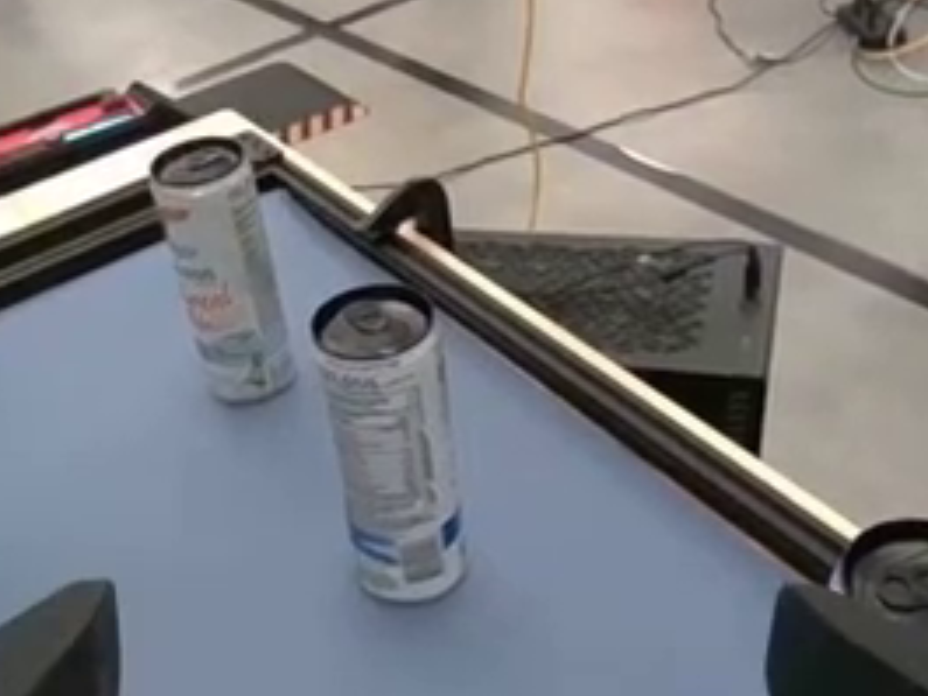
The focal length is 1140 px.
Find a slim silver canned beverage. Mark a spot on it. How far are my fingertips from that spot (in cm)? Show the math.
Where the fingertips would meet: pixel (464, 635), depth ~ 10.9 cm
Slim silver canned beverage: pixel (376, 330), depth ~ 49.0 cm
Forward = object depth - fingertip depth = 49.0 - 10.9 = 38.1 cm
Right of the fingertips ~ -0.1 cm
Down from the fingertips ~ -6.6 cm
Distance = sqrt(forward**2 + right**2 + down**2) = sqrt(38.1**2 + (-0.1)**2 + (-6.6)**2) = 38.7 cm
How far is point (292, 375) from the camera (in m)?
0.725
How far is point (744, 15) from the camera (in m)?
3.094
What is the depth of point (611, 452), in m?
0.636
